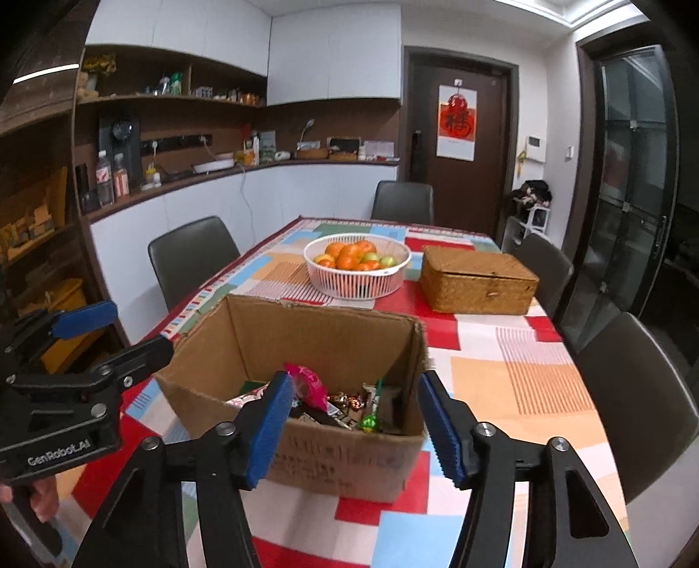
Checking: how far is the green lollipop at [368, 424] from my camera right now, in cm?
It's roughly 27.9 cm from the lens.
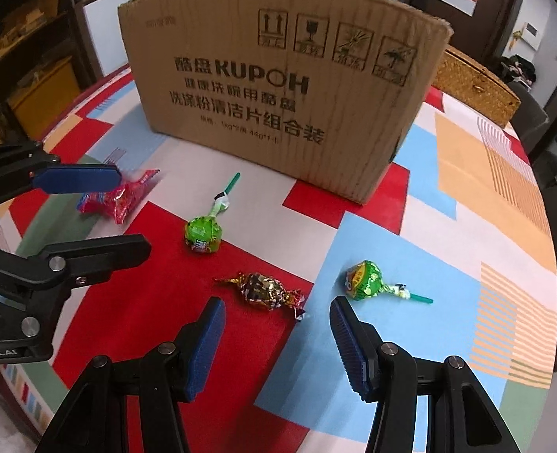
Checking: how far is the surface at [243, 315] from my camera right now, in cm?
It's roughly 14.5 cm from the lens.
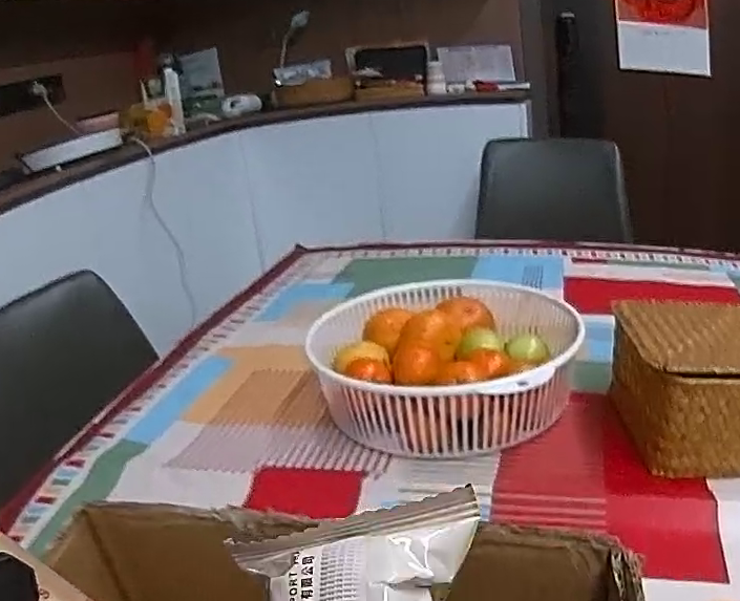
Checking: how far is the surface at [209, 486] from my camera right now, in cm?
It's roughly 51.9 cm from the lens.
